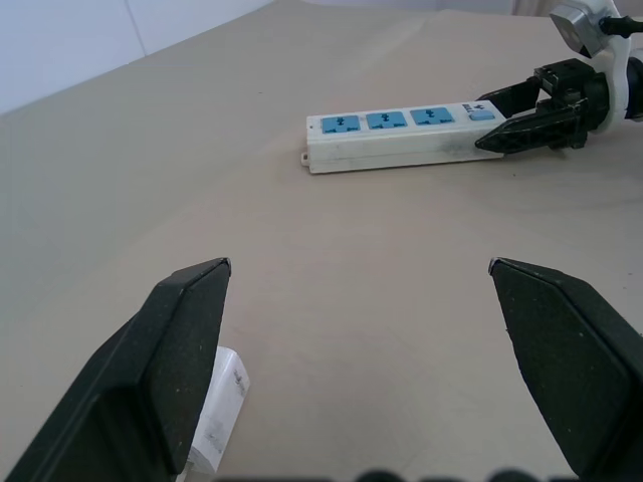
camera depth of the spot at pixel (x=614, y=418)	0.06 meters.
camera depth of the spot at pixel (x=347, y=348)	0.22 meters.
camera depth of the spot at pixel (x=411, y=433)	0.19 meters.
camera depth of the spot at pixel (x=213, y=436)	0.18 meters.
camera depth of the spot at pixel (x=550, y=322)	0.08 meters.
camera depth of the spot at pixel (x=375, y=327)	0.23 meters.
